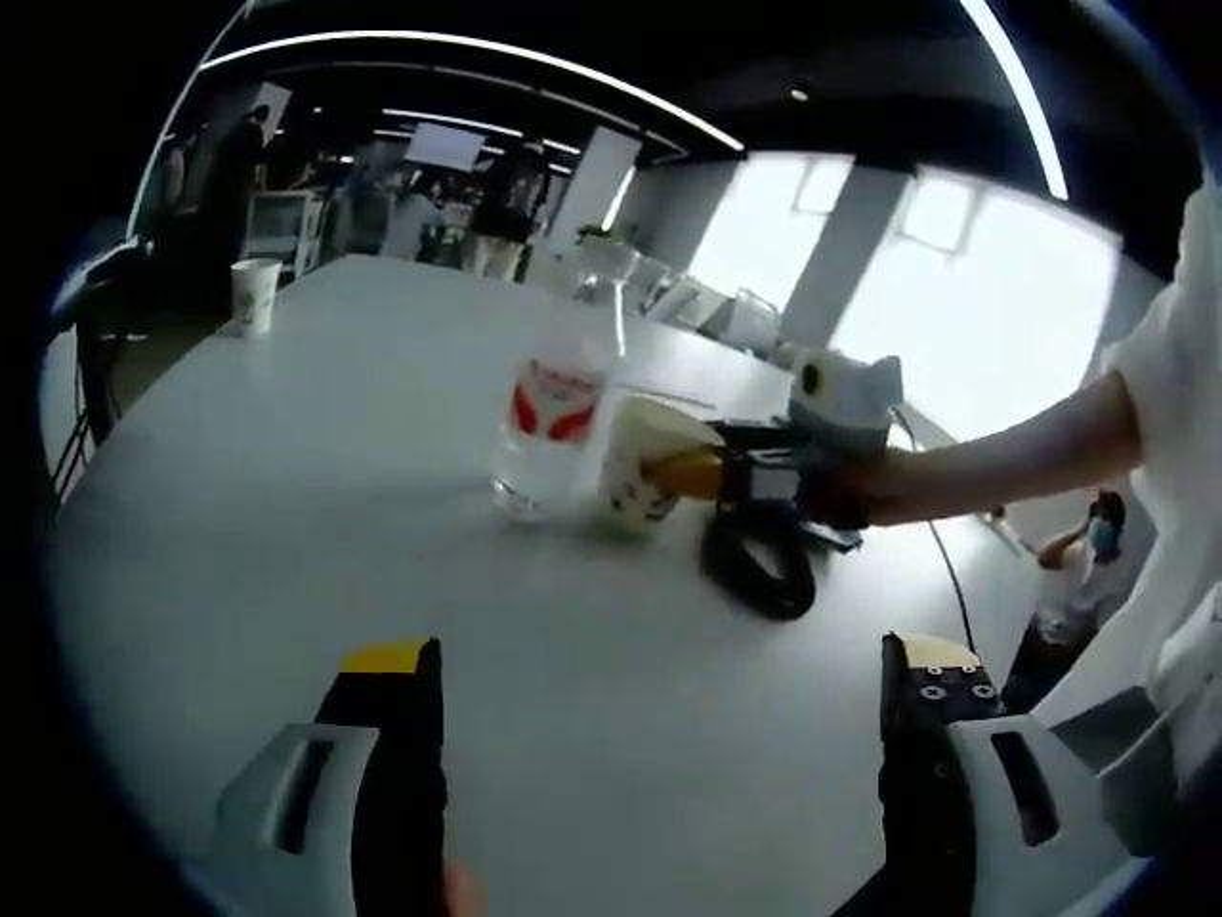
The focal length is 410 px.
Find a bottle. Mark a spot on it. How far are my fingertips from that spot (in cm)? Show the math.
Where the fingertips would meet: at (641, 626), depth ≈ 12.4 cm
Bottle: at (558, 392), depth ≈ 20.9 cm
Ahead = object depth − fingertip depth = 20.9 − 12.4 = 8.5 cm
Right of the fingertips ≈ -4.6 cm
Down from the fingertips ≈ -9.2 cm
Distance = √(ahead² + right² + down²) = √(8.5² + (-4.6)² + (-9.2)²) = 13.3 cm
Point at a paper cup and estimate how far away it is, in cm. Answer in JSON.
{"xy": [652, 430], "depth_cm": 25.1}
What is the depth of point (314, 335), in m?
0.332
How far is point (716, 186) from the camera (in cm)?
383.5
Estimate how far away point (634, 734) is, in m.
0.162
